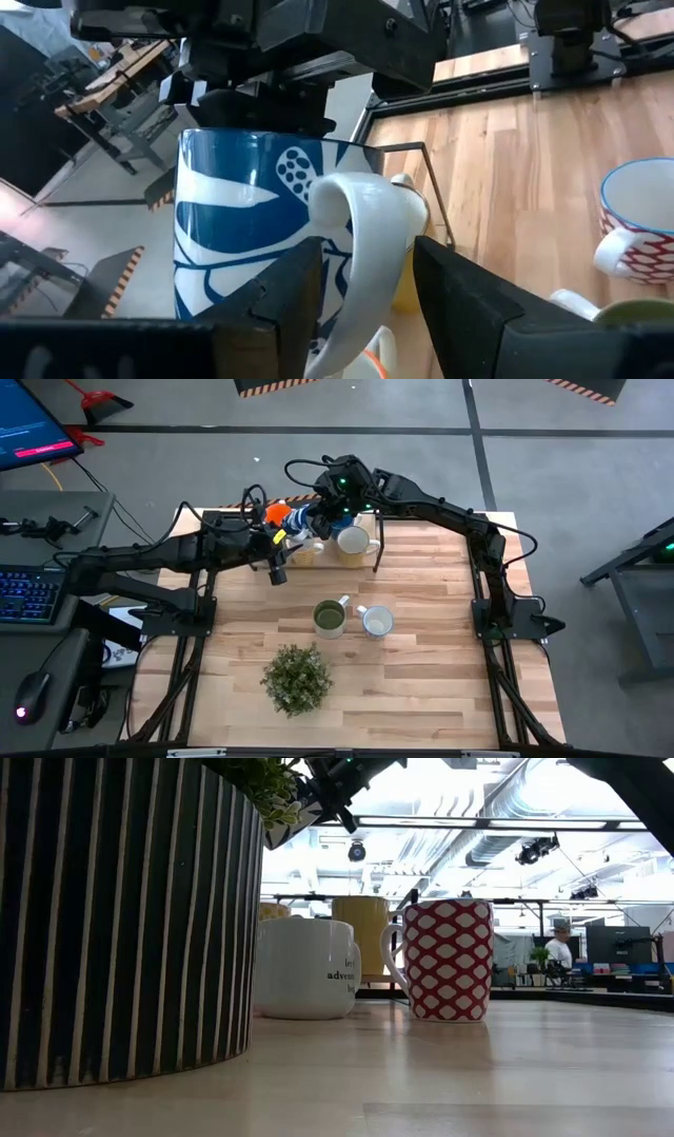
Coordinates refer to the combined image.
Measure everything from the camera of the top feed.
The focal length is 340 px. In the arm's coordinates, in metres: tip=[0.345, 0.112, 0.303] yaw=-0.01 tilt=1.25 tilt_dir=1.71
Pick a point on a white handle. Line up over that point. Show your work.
White handle: at (362, 227)
Spot straight below the gripper: (371, 252)
Offset right in the image ≈ 0.004 m
Offset up in the image ≈ -0.006 m, after correcting for the viewing angle (in raw pixels, the point is above the landing spot)
Image right, in the arm's axes = (cos(yaw), sin(yaw)) = (cos(-0.01), sin(-0.01)) = (1.000, -0.010)
Image up, in the arm's axes = (-sin(yaw), cos(yaw)) = (0.010, 1.000)
Move = offset right × image right + offset up × image up = 0.004 × (1.000, -0.010) + (-0.006) × (0.010, 1.000) = (0.004, -0.006) m
Goal = tip + move = (0.345, 0.112) + (0.004, -0.006) = (0.349, 0.106) m
Distance to move = √(0.004² + (-0.006)²) = 0.007 m
Already lined up (within 0.02 m)? 0.007 < 0.02, so yes
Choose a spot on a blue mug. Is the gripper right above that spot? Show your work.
Blue mug: at (247, 232)
Spot straight below the gripper: (371, 252)
Offset right in the image ≈ -0.030 m
Offset up in the image ≈ 0.001 m
Image right, in the arm's axes = (cos(yaw), sin(yaw)) = (cos(-0.01), sin(-0.01)) = (1.000, -0.010)
Image up, in the arm's axes = (-sin(yaw), cos(yaw)) = (0.010, 1.000)
Move = offset right × image right + offset up × image up = -0.030 × (1.000, -0.010) + 0.001 × (0.010, 1.000) = (-0.030, 0.001) m
Goal = tip + move = (0.345, 0.112) + (-0.030, 0.001) = (0.315, 0.113) m
Distance to move = √((-0.030)² + 0.001²) = 0.030 m
Lined up (within 0.02 m)? 0.030 ≥ 0.02, so no
